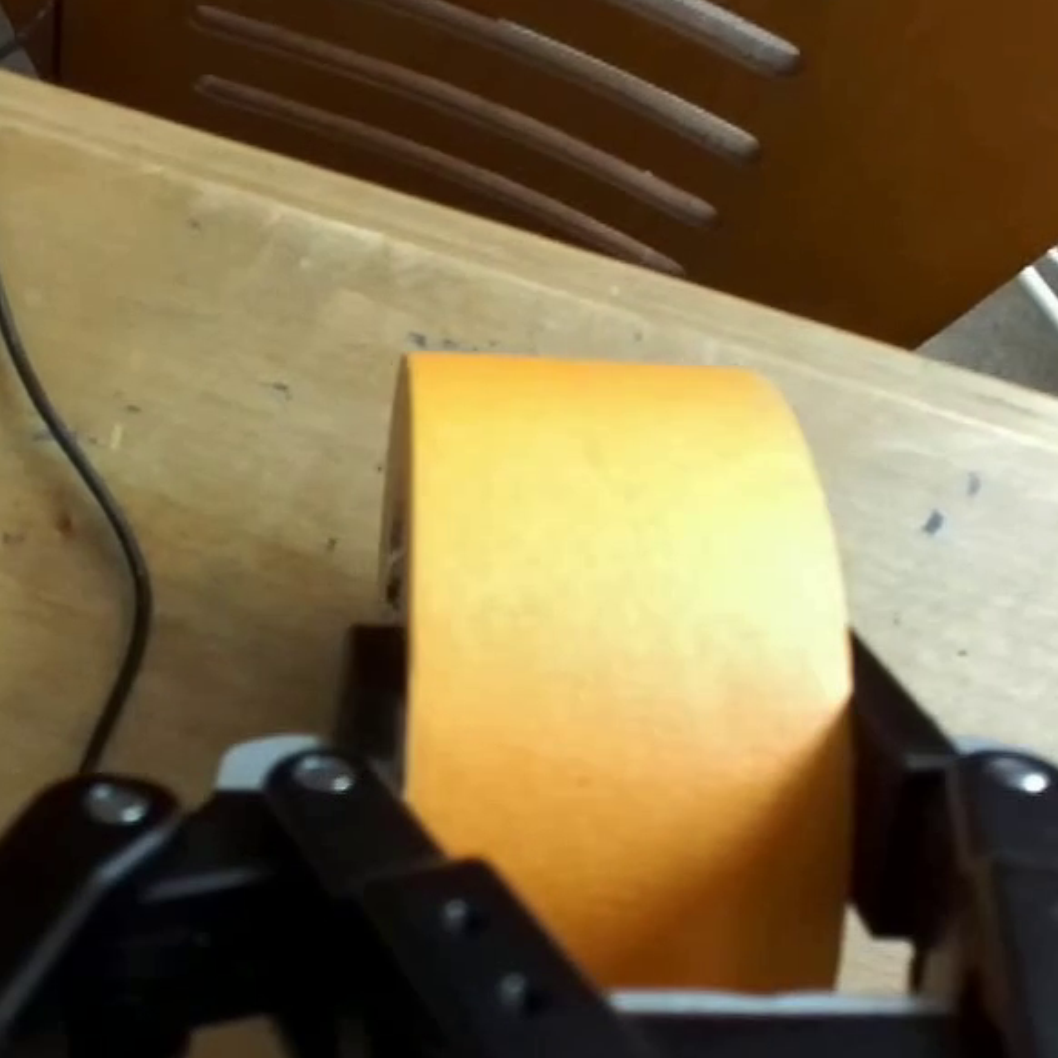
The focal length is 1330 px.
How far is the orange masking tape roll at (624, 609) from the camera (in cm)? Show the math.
Actual span ≈ 4.9 cm
Edges: (404, 672), (849, 672)
Span in the image = 849 − 404 = 445 px
Distance from the camera = focal length × actual span / span in the image = 1330 × 4.9 / 445 = 14.6 cm
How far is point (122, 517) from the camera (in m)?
0.259
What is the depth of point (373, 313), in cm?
26.9
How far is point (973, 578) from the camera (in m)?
0.265
